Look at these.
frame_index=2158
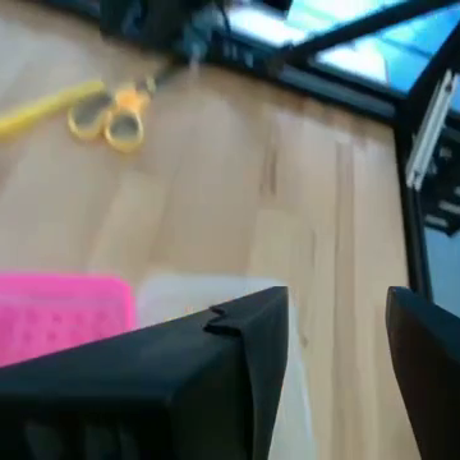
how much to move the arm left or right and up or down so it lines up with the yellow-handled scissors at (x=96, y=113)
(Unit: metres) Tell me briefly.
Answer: Translate 0.219 meters left and 0.027 meters up.
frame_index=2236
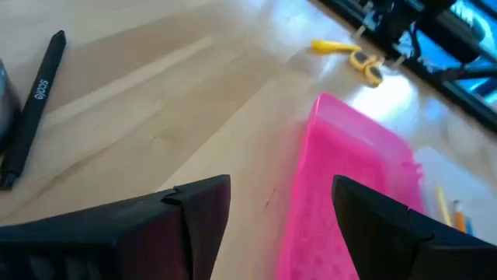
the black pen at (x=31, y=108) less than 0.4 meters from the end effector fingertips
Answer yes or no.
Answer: yes
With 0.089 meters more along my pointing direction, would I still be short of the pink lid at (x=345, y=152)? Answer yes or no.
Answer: yes
